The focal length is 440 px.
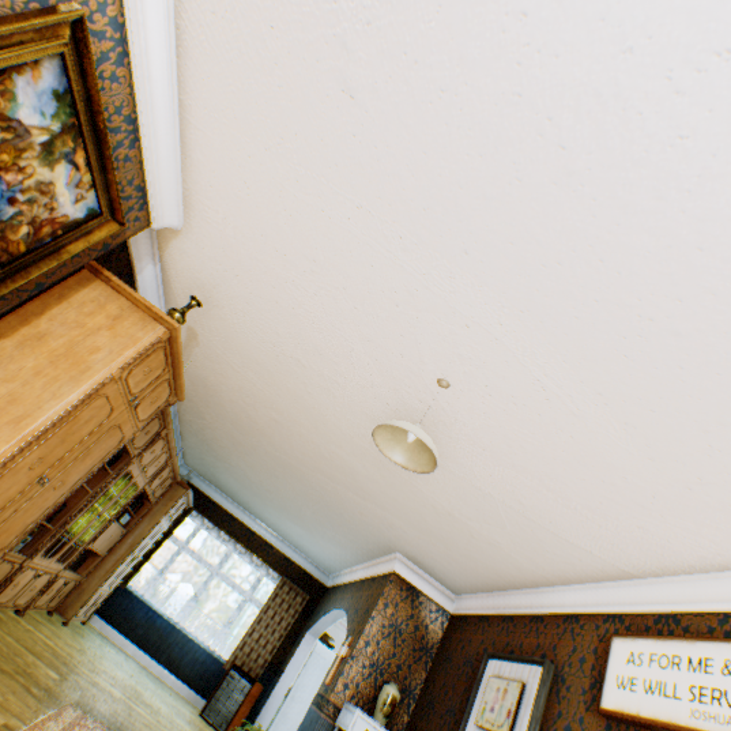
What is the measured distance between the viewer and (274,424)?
18.5 feet

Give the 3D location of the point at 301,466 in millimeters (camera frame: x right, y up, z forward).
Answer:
(-898, -1411, 6154)

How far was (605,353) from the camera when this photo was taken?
7.91 feet

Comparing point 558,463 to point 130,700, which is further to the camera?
point 130,700

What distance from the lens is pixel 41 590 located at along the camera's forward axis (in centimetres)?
571

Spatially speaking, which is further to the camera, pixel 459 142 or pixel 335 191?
pixel 335 191

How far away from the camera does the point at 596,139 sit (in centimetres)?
176

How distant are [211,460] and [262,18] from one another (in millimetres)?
7774

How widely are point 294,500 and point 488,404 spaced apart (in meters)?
5.13

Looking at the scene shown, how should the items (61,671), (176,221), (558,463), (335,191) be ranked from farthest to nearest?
(61,671) → (176,221) → (558,463) → (335,191)

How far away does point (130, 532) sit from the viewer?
24.7 feet

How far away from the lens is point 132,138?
9.31 ft

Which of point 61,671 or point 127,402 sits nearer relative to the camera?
point 127,402

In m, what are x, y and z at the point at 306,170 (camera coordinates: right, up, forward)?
(-0.36, 1.19, 2.63)

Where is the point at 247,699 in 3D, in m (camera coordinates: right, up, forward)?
(-2.10, -5.91, 7.84)

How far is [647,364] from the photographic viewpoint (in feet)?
7.62

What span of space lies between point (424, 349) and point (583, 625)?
10.4ft

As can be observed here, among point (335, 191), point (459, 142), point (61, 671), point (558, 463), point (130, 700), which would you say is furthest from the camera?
point (130, 700)

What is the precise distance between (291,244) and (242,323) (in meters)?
1.41

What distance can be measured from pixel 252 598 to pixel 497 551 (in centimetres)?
669

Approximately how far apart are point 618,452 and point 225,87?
334 centimetres

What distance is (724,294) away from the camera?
190 cm

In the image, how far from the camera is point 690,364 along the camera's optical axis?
2.20 m
